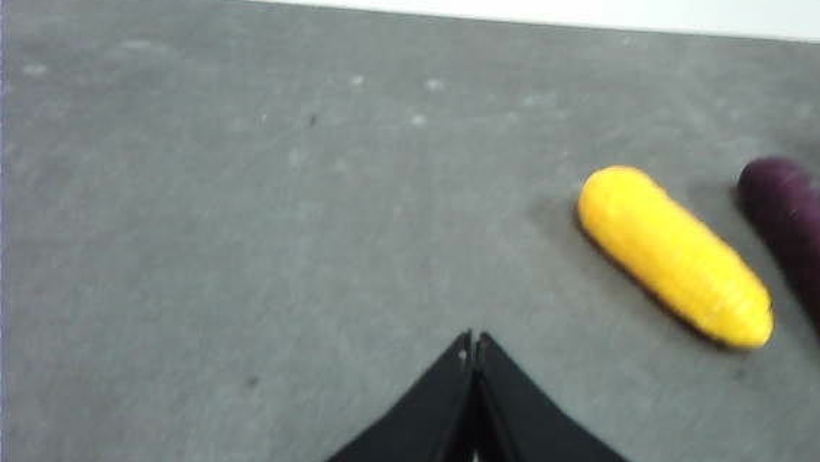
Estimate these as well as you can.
If you're looking at the yellow corn chunk at (644, 229) in the image and want to look at the purple vegetable at (786, 203) next, which way do you shift your gaze, right or left?
Answer:
Right.
Is pulling the purple vegetable at (786, 203) to the left in the photo a way to move it away from the yellow corn chunk at (644, 229)?
Answer:
No.
